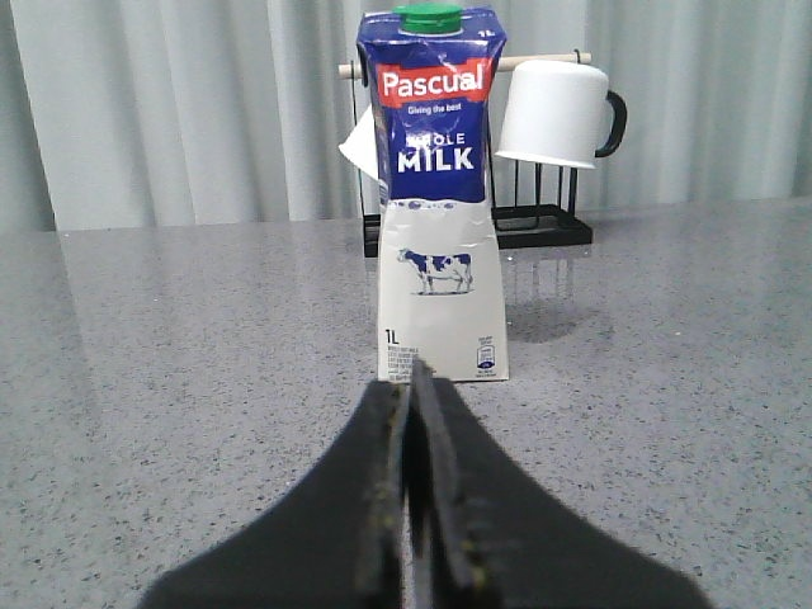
Would you say the ribbed white HOME cup at column 556, row 98 is wider than 5 centimeters?
yep
Which is farther out, the ribbed white HOME cup at column 556, row 98 or the green cap?
ribbed white HOME cup
If you measured straight from the ribbed white HOME cup at column 556, row 98 to the green cap at column 433, row 22 with a ruler, what would you get? Answer in cm.
27.0
What's the range from the camera to the milk carton? Answer in cm.
29.7
